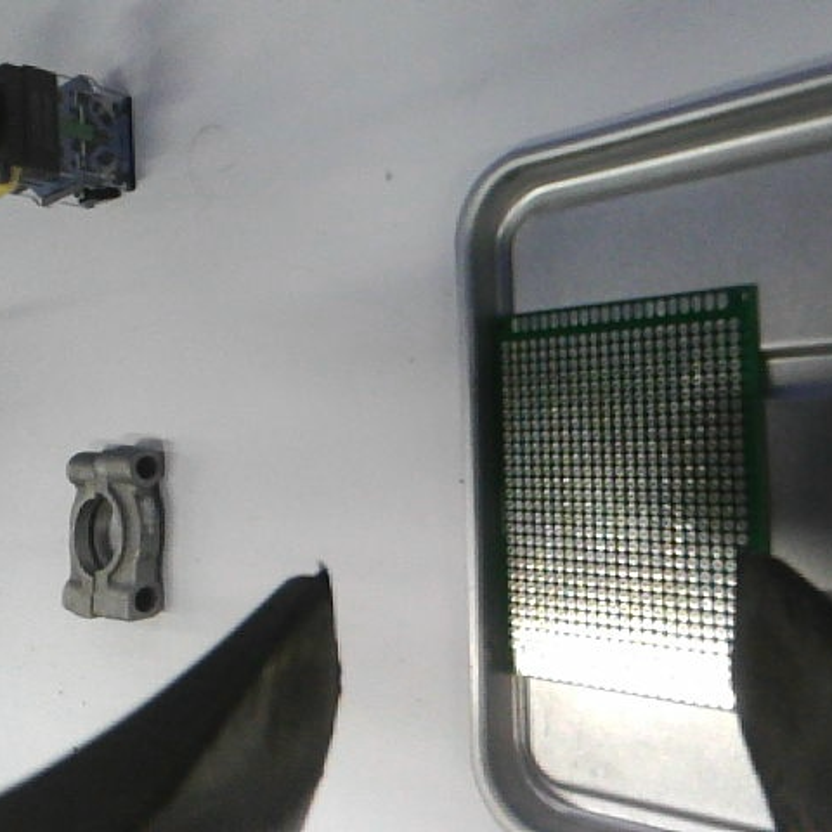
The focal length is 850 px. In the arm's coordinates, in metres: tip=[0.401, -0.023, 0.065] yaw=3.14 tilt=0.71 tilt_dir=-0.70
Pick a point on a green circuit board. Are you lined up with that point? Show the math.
Green circuit board: pixel (631, 494)
Going straight down, the gripper lands at: (701, 577)
Error right in the image ≈ -0.014 m
Error up in the image ≈ 0.015 m
Image right, in the arm's axes = (cos(yaw), sin(yaw)) = (cos(3.14), sin(3.14)) = (-1.000, 0.002)
Image up, in the arm's axes = (-sin(yaw), cos(yaw)) = (-0.002, -1.000)
Move = error right · image right + error up · image up = -0.014 · (-1.000, 0.002) + 0.015 · (-0.002, -1.000) = (0.014, -0.015) m
New position = tip + move = (0.401, -0.023) + (0.014, -0.015) = (0.415, -0.038) m
Length of the move = √(0.014² + (-0.015)²) = 0.021 m
Lined up (within 0.02 m)? 0.021 ≥ 0.02, so no
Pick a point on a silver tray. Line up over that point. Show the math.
Silver tray: pixel (489, 224)
Going straight down, the gripper lands at: (701, 577)
Error right in the image ≈ -0.045 m
Error up in the image ≈ 0.076 m
Image right, in the arm's axes = (cos(yaw), sin(yaw)) = (cos(3.14), sin(3.14)) = (-1.000, 0.002)
Image up, in the arm's axes = (-sin(yaw), cos(yaw)) = (-0.002, -1.000)
Move = error right · image right + error up · image up = -0.045 · (-1.000, 0.002) + 0.076 · (-0.002, -1.000) = (0.045, -0.076) m
New position = tip + move = (0.401, -0.023) + (0.045, -0.076) = (0.446, -0.099) m
Length of the move = √(0.045² + (-0.076)²) = 0.088 m
Lined up already (within 0.02 m)? 0.088 ≥ 0.02, so no
